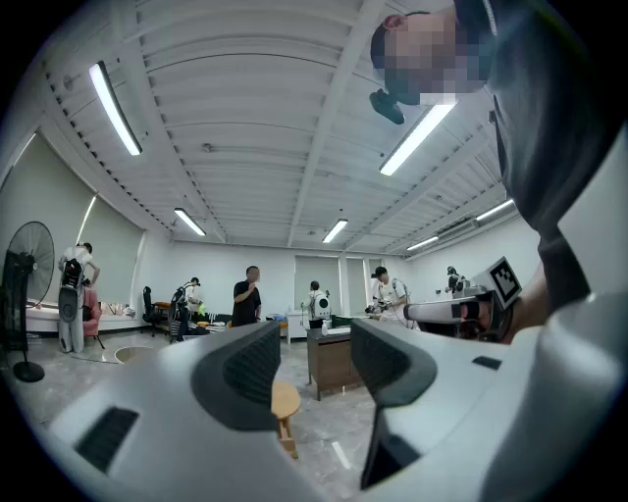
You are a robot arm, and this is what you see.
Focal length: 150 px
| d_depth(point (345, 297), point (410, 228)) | 0.88 meters |
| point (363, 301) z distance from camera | 4.91 meters |
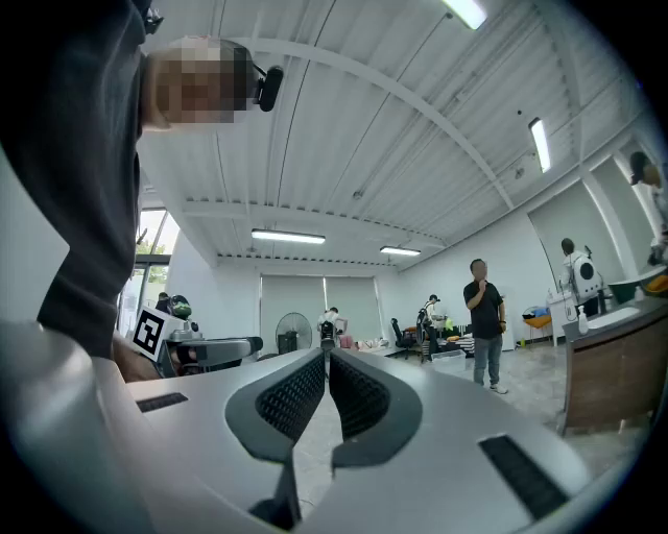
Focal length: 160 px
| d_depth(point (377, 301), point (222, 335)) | 1.74 meters |
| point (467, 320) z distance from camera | 3.14 meters |
